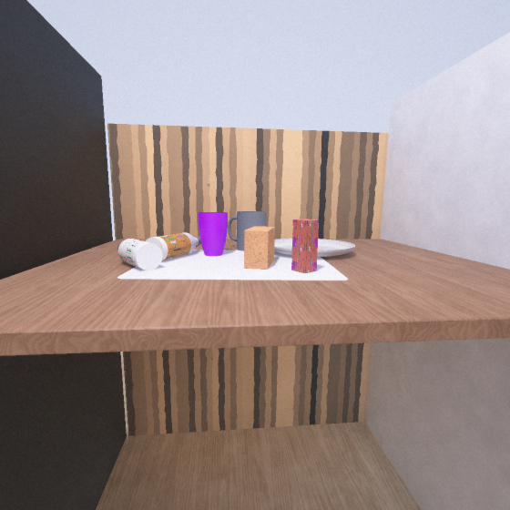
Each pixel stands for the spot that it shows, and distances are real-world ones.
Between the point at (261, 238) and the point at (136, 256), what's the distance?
0.26 m
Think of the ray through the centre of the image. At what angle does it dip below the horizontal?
10°
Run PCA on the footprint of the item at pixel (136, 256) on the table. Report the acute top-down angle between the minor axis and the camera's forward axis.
47°
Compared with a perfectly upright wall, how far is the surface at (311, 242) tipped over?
0°
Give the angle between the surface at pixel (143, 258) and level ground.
90°
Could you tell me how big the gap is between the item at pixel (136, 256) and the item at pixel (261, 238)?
0.18 m
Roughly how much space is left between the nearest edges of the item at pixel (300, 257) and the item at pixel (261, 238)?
0.05 m
